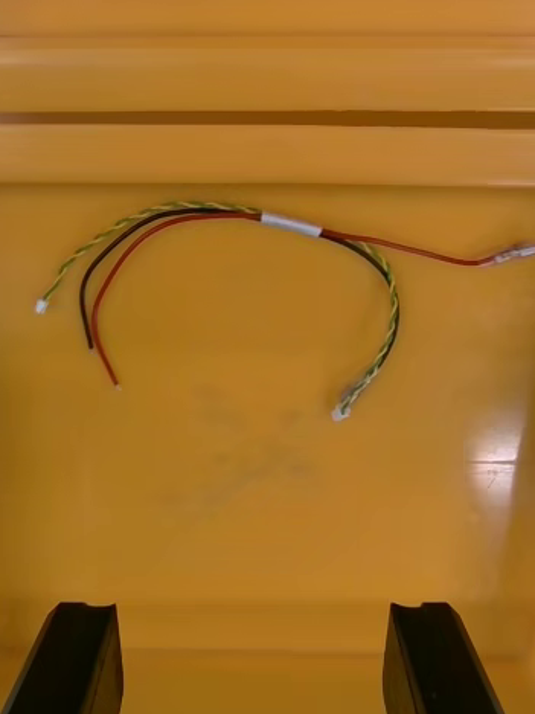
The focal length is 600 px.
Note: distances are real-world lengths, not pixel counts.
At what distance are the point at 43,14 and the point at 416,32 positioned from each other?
0.13m

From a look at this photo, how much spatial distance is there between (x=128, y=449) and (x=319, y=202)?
14.0 centimetres

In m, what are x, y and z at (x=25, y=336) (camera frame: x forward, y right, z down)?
(0.249, -0.101, -0.009)

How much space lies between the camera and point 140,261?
0.23 m

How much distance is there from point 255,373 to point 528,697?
9.10 inches

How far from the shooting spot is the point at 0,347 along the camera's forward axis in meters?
0.25

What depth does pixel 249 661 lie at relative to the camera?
0.34m

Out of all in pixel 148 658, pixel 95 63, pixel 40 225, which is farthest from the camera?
pixel 148 658

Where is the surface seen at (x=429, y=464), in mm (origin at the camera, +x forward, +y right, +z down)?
(282, 75, 49)

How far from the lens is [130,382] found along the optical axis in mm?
259

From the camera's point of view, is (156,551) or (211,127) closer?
(211,127)

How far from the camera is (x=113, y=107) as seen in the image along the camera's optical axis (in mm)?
149

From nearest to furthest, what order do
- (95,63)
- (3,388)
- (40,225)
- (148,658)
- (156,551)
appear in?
1. (95,63)
2. (40,225)
3. (3,388)
4. (156,551)
5. (148,658)

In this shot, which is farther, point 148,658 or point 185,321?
point 148,658

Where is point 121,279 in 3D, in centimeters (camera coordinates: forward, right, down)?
(23.8, -5.8, -3.1)

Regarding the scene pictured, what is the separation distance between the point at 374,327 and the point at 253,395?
0.195 feet

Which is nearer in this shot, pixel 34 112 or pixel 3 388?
pixel 34 112

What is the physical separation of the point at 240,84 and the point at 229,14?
6.7 cm

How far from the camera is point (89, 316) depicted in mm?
245

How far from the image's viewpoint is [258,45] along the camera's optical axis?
0.623 ft

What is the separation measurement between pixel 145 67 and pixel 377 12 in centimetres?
9.5

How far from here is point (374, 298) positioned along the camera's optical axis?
24.3 cm

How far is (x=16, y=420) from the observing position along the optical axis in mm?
267
